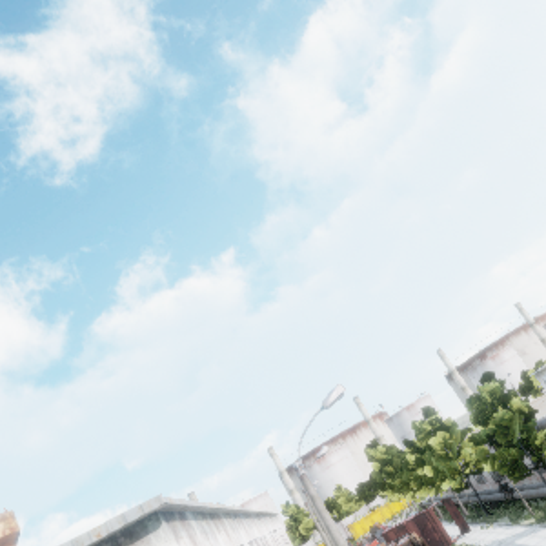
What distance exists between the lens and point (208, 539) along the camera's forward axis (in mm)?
22525

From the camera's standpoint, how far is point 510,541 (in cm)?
3440

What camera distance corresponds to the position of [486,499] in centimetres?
4800

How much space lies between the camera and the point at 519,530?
117 feet

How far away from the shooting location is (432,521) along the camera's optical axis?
44.7 meters

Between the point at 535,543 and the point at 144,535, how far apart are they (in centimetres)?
2412

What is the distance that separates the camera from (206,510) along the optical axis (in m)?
24.9

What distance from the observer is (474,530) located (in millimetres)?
44292

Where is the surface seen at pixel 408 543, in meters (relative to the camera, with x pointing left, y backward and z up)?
(-9.54, -39.18, -19.15)

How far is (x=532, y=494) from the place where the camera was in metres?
38.2

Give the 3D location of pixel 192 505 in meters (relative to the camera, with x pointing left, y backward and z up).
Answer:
(2.90, -20.60, -8.53)

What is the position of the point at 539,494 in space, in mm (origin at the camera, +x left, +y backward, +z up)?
(-17673, -36973, -14829)

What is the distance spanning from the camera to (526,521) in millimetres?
36951
